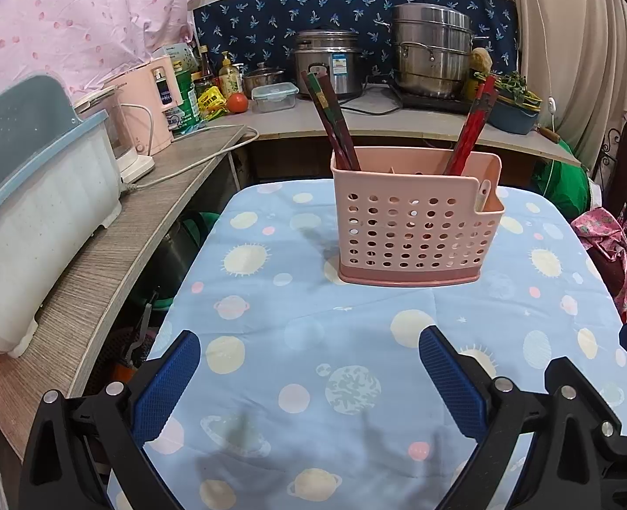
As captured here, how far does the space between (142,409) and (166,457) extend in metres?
0.217

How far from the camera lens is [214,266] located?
0.365m

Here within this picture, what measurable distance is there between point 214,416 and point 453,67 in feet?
3.267

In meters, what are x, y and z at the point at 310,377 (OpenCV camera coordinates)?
(-0.003, 0.120, 0.244)

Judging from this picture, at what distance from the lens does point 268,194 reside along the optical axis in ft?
1.598

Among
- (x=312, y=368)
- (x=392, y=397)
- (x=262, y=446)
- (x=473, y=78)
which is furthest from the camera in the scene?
(x=473, y=78)

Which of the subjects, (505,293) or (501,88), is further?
(501,88)

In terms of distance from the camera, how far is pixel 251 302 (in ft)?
1.031

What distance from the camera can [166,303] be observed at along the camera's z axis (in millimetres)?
521

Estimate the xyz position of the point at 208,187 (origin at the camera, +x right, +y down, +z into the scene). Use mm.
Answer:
(-303, -193, 718)

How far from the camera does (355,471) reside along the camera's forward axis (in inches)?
6.84

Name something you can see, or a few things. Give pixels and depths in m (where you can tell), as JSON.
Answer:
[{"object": "pink appliance", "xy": [152, 104]}, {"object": "blue planet-print cloth", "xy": [307, 317], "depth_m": 0.294}, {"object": "pink perforated utensil holder", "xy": [416, 225], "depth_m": 0.249}, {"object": "rice cooker", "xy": [329, 63], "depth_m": 0.717}, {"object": "wooden counter", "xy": [101, 273], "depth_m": 0.279}, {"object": "tomato", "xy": [237, 103], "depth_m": 0.788}]

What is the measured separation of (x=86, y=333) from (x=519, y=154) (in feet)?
3.687

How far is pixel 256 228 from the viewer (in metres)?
0.416

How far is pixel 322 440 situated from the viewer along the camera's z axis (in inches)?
7.79

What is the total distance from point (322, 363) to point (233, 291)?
148 mm

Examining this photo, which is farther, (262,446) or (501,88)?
(501,88)

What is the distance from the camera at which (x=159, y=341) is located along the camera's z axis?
0.929ft
